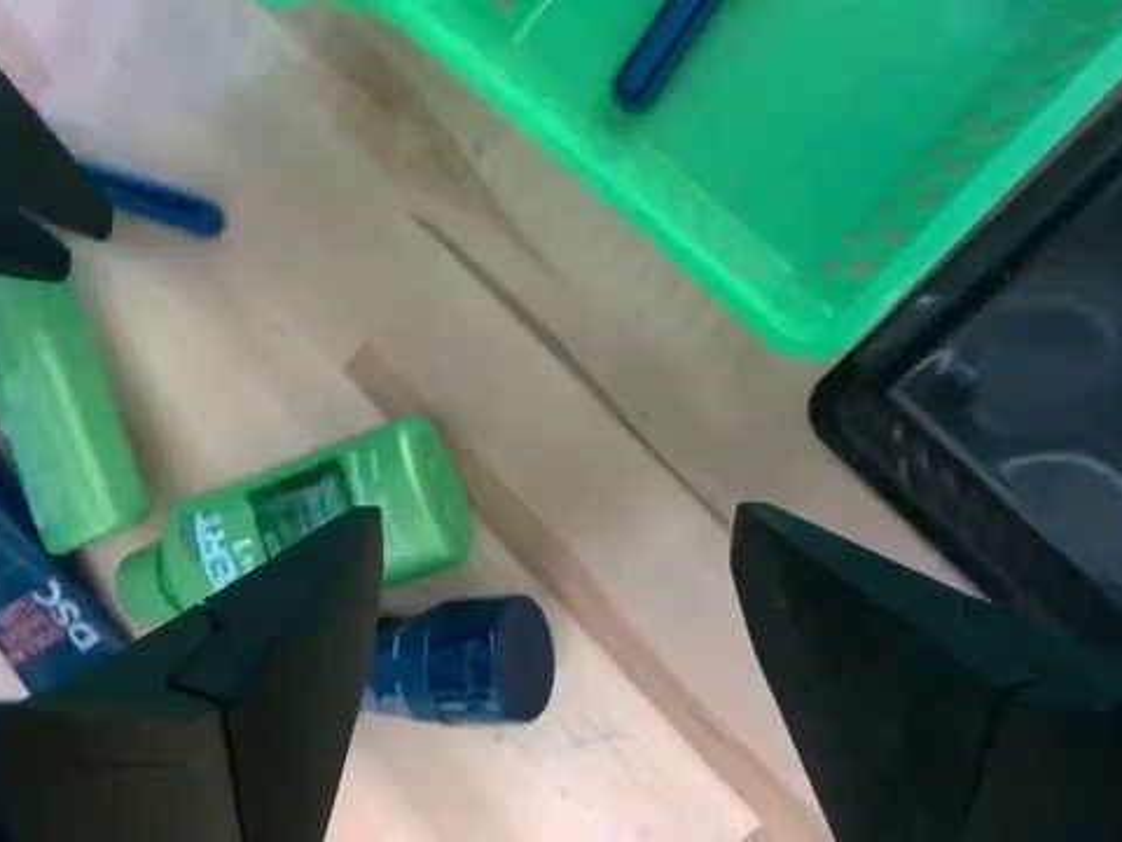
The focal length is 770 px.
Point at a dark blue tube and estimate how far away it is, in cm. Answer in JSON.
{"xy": [452, 658], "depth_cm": 16.6}
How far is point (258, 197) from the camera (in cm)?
20.8
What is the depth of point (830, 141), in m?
0.162
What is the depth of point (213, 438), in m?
0.220
